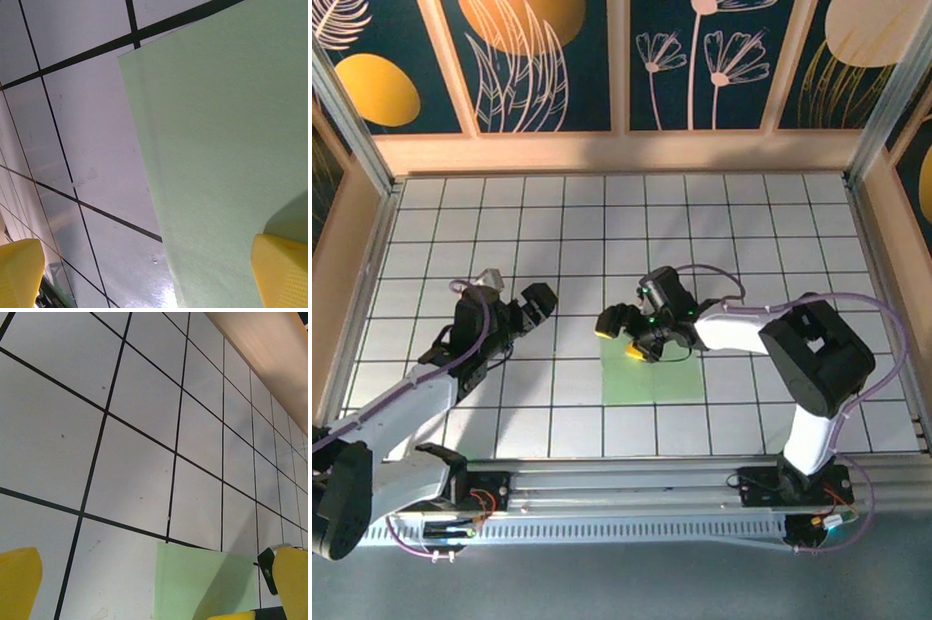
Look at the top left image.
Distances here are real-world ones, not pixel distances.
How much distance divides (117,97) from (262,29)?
71 mm

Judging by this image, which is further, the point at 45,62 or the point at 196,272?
the point at 45,62

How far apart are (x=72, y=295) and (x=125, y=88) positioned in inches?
12.36

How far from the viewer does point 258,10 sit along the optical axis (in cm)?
6.9

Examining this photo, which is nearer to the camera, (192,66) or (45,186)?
(192,66)

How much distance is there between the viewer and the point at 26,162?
26.6 cm

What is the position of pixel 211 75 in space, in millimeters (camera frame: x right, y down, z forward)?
(19, -26, 85)

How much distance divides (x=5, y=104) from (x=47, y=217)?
13.2 cm

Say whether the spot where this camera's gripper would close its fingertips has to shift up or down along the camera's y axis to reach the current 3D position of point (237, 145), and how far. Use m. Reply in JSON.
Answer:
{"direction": "up", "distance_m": 0.038}

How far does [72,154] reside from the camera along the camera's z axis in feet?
0.586

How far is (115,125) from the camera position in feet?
0.430

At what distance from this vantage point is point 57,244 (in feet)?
0.943

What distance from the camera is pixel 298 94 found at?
0.069 meters

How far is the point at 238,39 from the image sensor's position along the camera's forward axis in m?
0.075

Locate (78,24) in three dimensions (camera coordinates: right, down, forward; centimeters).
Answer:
(-3.8, -6.5, 12.4)

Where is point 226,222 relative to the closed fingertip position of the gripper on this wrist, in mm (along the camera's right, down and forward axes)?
(31, -8, 9)

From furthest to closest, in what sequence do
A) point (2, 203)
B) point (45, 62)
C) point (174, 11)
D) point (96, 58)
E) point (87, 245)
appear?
1. point (2, 203)
2. point (87, 245)
3. point (45, 62)
4. point (96, 58)
5. point (174, 11)

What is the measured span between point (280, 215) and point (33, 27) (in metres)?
0.172

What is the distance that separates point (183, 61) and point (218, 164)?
39 millimetres

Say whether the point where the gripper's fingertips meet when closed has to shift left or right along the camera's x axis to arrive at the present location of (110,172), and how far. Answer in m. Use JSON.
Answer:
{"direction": "left", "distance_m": 0.023}

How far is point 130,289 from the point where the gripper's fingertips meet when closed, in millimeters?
115

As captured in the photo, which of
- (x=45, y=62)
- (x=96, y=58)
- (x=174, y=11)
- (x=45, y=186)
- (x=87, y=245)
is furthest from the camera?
(x=45, y=186)

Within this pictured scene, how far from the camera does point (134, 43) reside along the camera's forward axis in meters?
0.103

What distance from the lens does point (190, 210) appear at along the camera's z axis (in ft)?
0.373

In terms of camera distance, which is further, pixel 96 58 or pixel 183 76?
pixel 96 58

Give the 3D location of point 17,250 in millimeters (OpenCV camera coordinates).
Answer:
(-43, 31, 77)

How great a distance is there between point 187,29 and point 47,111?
0.134 m
